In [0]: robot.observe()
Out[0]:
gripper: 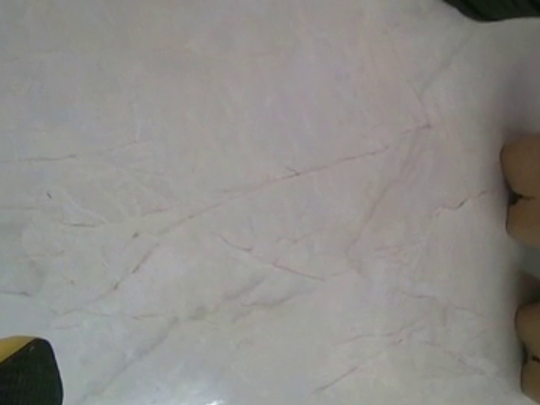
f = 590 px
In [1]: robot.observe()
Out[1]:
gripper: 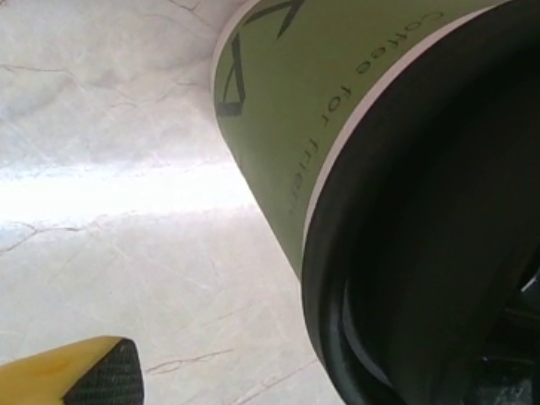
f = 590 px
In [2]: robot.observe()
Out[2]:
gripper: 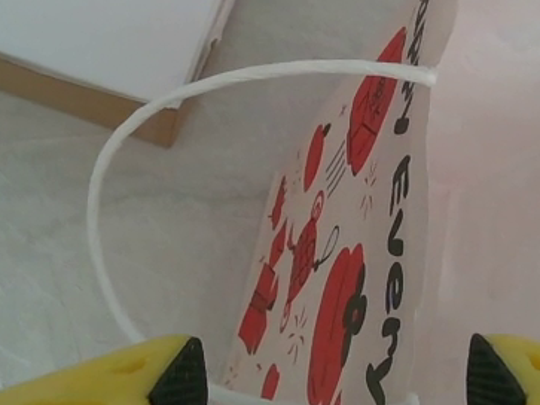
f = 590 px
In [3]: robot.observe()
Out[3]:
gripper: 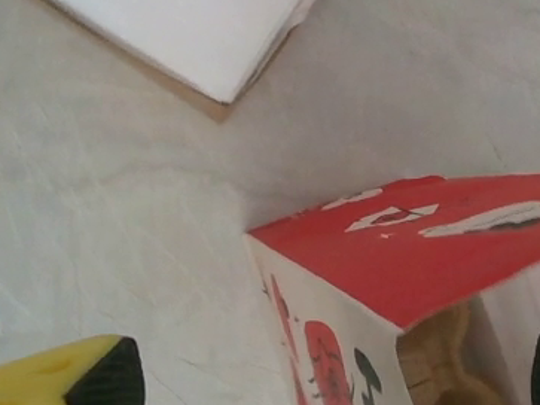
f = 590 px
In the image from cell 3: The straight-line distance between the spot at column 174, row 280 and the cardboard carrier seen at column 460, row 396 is 18.0 centimetres.
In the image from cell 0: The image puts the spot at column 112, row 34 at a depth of 20.2 centimetres.
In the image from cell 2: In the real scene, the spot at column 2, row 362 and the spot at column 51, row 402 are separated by 30.1 centimetres, point to point.
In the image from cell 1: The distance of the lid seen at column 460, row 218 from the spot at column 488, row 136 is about 1.2 centimetres.
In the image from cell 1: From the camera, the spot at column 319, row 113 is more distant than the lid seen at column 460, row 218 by 2.4 centimetres.
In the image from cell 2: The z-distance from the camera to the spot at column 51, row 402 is 7.5 centimetres.
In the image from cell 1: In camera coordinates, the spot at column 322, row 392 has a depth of 26.9 centimetres.
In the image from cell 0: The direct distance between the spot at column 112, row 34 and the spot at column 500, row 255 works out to 27.1 centimetres.
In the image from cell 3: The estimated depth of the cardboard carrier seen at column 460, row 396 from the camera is 34.3 centimetres.
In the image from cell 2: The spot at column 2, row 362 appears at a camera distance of 34.5 centimetres.
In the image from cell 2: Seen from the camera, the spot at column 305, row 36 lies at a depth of 45.0 centimetres.
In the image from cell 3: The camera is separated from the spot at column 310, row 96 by 36.6 centimetres.
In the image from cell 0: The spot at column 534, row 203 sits 33.6 centimetres from the camera.
